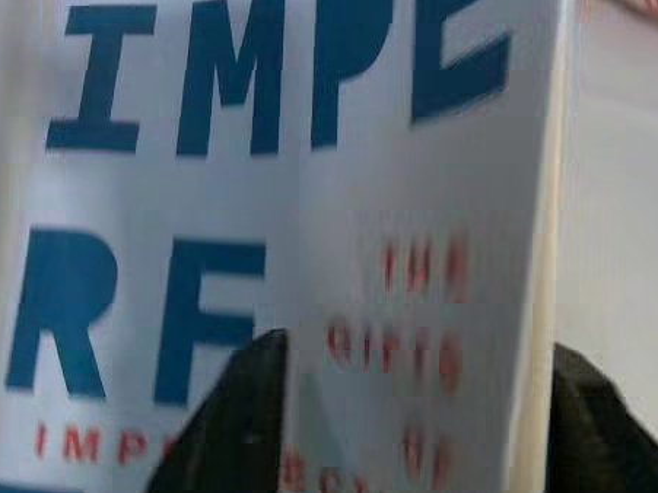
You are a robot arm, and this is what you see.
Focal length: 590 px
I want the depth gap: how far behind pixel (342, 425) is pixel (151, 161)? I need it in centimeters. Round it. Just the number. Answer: 3
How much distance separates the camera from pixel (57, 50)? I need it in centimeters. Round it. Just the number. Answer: 16
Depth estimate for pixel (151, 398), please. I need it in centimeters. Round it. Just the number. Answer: 13
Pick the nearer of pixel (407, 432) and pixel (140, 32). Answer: pixel (407, 432)
